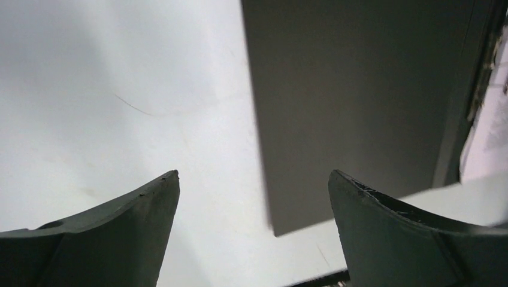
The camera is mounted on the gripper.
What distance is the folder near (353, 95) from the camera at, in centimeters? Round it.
27 centimetres
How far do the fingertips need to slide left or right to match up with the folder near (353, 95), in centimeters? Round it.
right 11 centimetres
